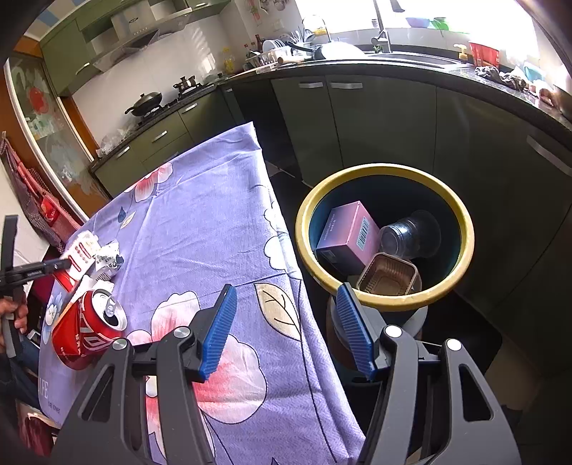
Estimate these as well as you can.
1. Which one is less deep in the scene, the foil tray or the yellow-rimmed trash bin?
the yellow-rimmed trash bin
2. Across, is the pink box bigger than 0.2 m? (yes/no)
no
